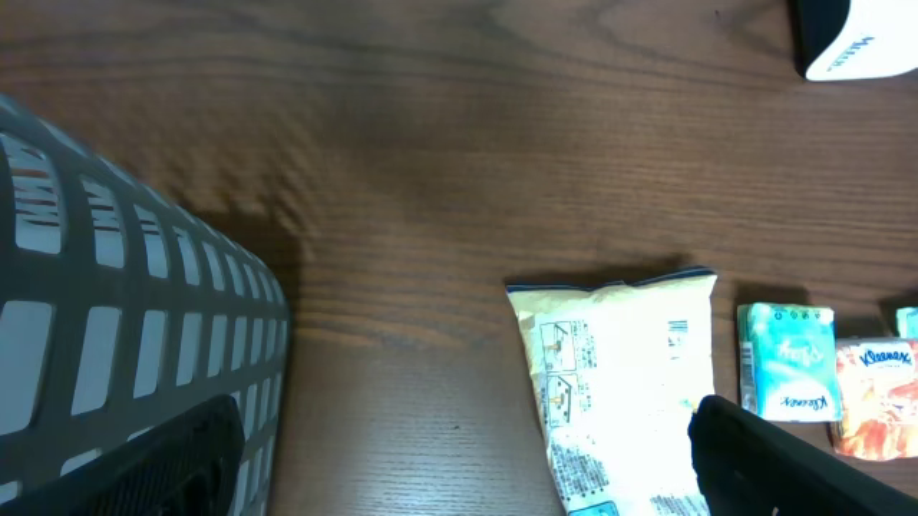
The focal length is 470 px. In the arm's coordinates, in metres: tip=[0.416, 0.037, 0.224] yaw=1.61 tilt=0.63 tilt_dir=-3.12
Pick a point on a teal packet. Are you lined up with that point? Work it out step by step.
Teal packet: at (789, 380)
Going straight down, the gripper lands at: (454, 364)
Gap right in the picture ≈ 0.211 m
Gap up in the picture ≈ -0.007 m
Picture right, in the arm's axes = (cos(yaw), sin(yaw)) = (cos(1.61), sin(1.61)) = (-0.039, 0.999)
Picture up, in the arm's axes = (-sin(yaw), cos(yaw)) = (-0.999, -0.039)
Move = gap right · picture right + gap up · picture up = 0.211 · (-0.039, 0.999) + (-0.007) · (-0.999, -0.039) = (-0.001, 0.211) m
Target = tip + move = (0.416, 0.037) + (-0.001, 0.211) = (0.415, 0.248) m
Length of the move = √((-0.001)² + 0.211²) = 0.211 m
Lined up (within 0.02 m)? 0.211 ≥ 0.02, so no
